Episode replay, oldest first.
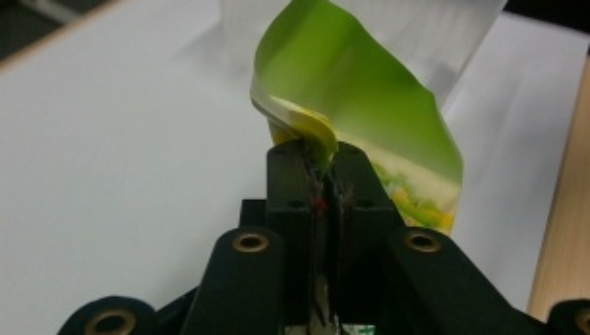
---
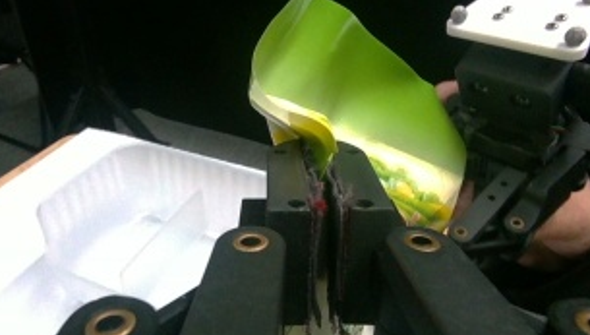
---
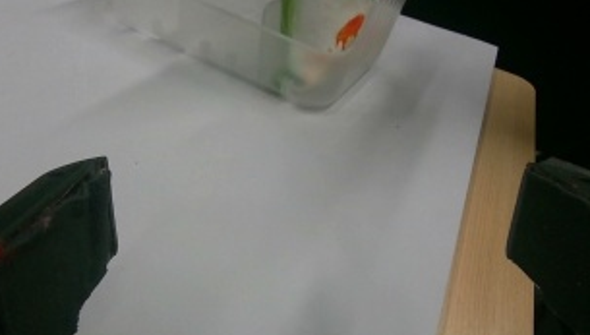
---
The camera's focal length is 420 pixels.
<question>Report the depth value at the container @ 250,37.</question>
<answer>About 29.3 centimeters from the camera.</answer>
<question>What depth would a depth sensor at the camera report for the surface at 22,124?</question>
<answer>Depth: 24.3 centimeters.</answer>
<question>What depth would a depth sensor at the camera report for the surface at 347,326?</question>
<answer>I'd say 18.9 centimeters.</answer>
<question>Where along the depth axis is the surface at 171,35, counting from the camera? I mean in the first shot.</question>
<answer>I'd estimate 46.0 centimeters.</answer>
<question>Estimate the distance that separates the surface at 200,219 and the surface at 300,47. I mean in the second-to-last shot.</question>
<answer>Approximately 33.7 centimeters.</answer>
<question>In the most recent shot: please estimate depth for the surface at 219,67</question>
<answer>32.7 centimeters, roughly.</answer>
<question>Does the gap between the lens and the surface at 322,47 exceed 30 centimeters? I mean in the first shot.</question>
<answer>nope</answer>
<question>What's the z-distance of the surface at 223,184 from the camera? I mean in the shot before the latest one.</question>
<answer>The depth is 41.5 centimeters.</answer>
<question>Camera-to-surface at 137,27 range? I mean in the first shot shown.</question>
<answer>Maybe 46.7 centimeters.</answer>
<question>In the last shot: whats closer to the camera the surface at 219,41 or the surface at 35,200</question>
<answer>The surface at 35,200 is nearer.</answer>
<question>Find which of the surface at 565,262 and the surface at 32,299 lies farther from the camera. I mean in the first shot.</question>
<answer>The surface at 565,262 is deeper.</answer>
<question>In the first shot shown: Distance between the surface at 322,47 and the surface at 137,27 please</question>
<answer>About 40.9 centimeters, straight-line.</answer>
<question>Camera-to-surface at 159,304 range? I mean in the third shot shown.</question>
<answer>About 17.8 centimeters from the camera.</answer>
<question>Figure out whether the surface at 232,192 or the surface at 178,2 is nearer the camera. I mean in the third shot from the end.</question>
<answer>It's the surface at 232,192.</answer>
